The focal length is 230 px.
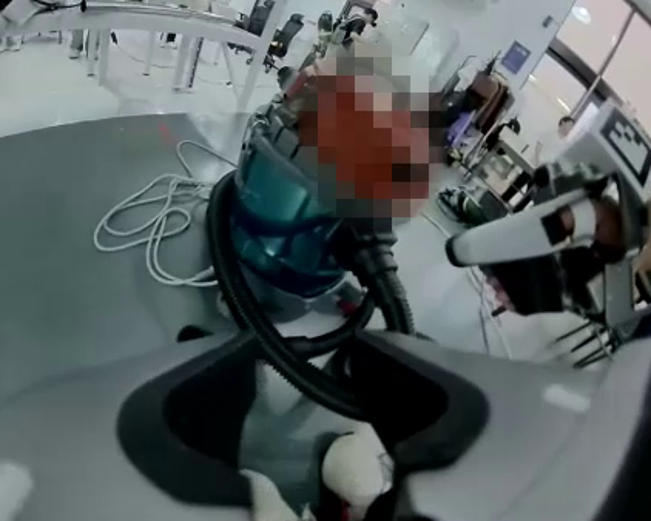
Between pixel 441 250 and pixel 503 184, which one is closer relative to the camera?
pixel 441 250

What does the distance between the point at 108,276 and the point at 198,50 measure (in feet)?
4.90

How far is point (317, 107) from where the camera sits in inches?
9.90

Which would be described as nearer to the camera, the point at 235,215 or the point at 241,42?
the point at 235,215

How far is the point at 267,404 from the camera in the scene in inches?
15.38

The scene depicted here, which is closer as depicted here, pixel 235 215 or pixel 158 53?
pixel 235 215

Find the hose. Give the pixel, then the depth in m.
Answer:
(295, 364), 0.284 m

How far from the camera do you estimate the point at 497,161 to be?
2999 mm

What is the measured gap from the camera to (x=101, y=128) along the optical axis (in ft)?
1.54

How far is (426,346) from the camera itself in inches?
3.69

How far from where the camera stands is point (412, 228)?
1088mm

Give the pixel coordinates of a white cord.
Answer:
[151, 228]

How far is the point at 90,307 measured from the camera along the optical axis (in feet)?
0.97

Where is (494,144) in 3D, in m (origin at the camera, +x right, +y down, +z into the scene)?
(2.418, -1.508, 2.648)

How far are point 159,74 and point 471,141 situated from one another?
4.05 meters

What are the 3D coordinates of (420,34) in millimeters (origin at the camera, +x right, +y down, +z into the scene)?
(1527, -3216, 2346)

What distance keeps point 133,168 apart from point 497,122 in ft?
13.22

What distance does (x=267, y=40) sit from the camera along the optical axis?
2.460 feet

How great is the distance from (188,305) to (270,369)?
19.8 cm
